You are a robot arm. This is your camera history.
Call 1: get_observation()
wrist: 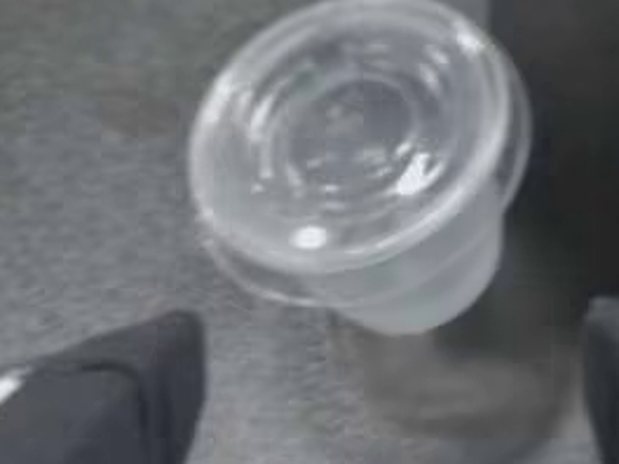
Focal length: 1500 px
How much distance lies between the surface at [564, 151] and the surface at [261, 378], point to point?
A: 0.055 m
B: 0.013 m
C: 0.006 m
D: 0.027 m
A: 0.055 m
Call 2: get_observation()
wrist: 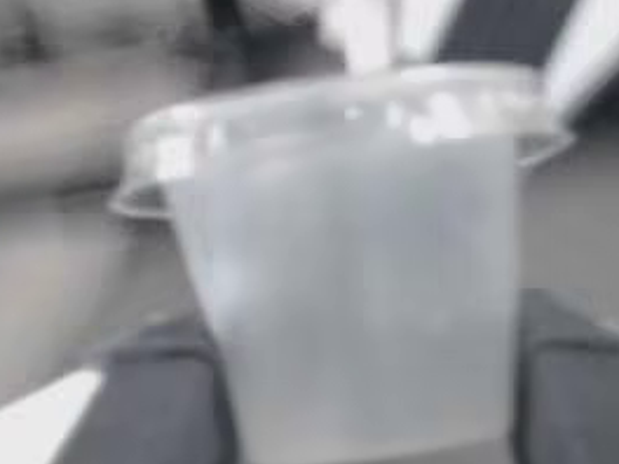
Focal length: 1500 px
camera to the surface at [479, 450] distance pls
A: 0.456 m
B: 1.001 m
A: 0.456 m
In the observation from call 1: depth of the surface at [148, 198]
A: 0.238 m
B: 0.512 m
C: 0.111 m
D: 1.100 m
A: 0.238 m
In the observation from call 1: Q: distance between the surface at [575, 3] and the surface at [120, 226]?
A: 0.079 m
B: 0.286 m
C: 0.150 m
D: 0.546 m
A: 0.079 m
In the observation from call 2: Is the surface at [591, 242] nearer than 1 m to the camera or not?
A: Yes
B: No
A: Yes
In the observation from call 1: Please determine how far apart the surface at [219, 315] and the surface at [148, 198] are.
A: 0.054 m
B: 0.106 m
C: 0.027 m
C: 0.027 m
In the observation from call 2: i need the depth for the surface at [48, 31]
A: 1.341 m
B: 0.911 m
B: 0.911 m
